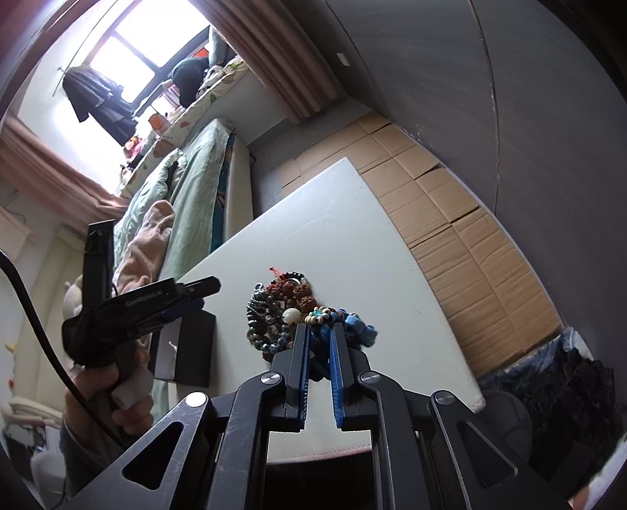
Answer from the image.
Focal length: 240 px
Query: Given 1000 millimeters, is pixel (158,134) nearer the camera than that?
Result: no
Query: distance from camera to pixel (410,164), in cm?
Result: Roughly 84.5 centimeters.
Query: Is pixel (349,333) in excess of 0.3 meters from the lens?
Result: no
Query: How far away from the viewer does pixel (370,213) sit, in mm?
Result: I'd say 267 millimeters.
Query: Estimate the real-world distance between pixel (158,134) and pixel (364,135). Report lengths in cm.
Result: They're about 158.3 centimeters apart.
